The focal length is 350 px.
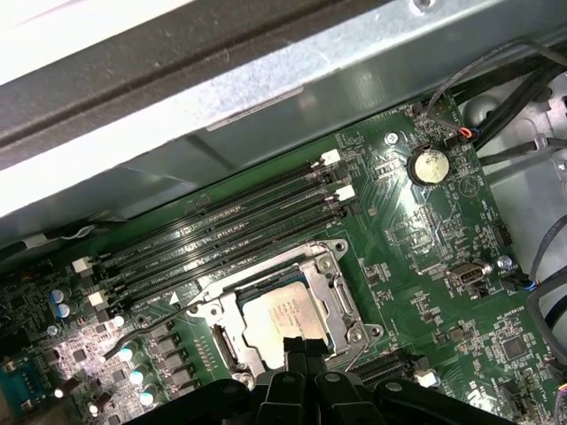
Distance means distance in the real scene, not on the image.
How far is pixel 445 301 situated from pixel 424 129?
0.103m

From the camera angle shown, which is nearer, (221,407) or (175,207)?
(221,407)

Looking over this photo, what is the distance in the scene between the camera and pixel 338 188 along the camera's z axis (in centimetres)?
19.9

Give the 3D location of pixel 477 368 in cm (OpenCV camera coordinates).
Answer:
(11.9, 9.3, 21.2)

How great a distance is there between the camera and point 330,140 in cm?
20.3

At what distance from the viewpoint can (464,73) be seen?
0.168m

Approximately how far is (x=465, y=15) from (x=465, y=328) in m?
0.201

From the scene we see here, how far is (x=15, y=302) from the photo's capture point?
0.206 metres

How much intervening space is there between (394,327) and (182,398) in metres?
0.147

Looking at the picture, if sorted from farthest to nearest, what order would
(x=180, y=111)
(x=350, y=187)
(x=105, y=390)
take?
(x=105, y=390) → (x=350, y=187) → (x=180, y=111)

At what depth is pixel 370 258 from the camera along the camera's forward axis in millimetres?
208

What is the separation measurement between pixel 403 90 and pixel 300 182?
0.072 m

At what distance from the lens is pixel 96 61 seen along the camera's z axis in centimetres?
5.4

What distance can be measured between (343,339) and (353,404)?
0.112m

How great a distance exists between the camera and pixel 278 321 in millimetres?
200

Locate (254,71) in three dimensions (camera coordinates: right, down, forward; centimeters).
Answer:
(-0.5, -2.3, 5.6)

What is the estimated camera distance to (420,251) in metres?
0.208

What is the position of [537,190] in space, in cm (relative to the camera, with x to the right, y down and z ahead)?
(16.2, -1.7, 22.1)

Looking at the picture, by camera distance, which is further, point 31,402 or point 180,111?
point 31,402

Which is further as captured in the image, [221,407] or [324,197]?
[324,197]

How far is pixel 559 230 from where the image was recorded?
0.723 feet

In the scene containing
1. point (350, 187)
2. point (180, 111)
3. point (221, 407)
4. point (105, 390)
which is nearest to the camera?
point (180, 111)

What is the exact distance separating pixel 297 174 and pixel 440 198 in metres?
0.086
